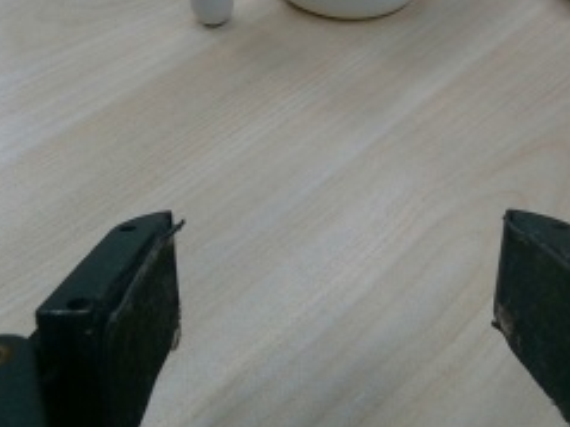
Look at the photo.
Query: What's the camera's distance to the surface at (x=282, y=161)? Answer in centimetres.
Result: 17.2
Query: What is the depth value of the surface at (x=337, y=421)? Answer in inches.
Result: 4.8
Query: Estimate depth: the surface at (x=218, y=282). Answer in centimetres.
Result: 14.5
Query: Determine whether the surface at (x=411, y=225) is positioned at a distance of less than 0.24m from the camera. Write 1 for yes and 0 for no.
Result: 1
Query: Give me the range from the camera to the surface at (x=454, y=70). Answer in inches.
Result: 7.9
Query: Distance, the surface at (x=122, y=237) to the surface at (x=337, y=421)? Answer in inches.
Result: 2.7
